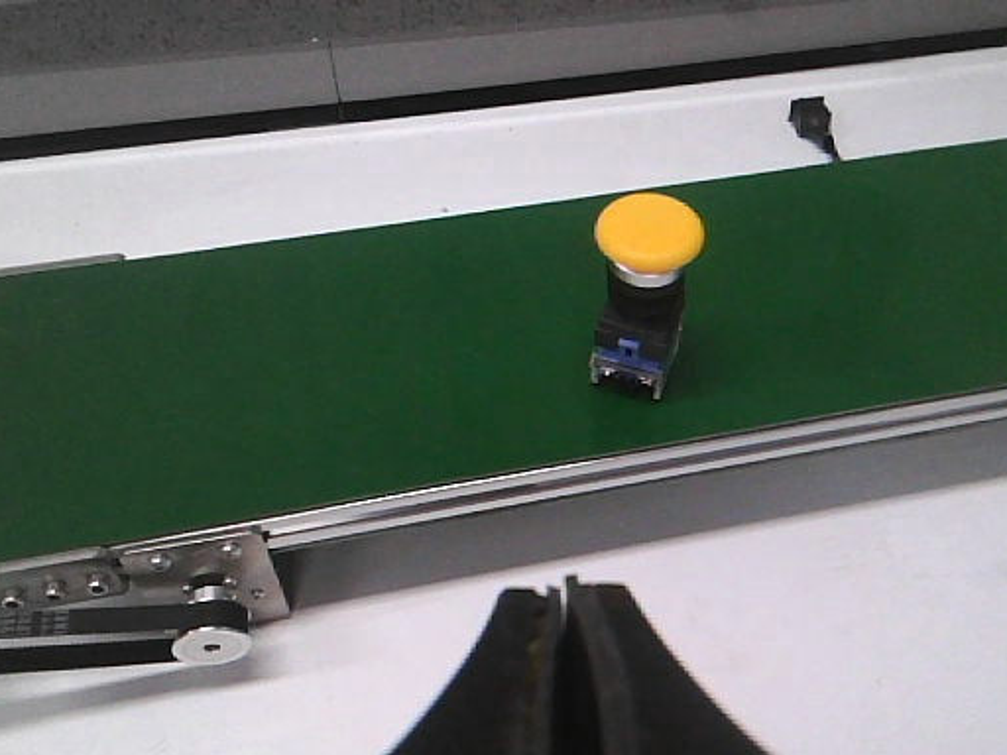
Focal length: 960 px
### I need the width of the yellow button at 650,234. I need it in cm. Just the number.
3.7

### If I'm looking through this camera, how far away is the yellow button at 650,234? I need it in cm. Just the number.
33.3

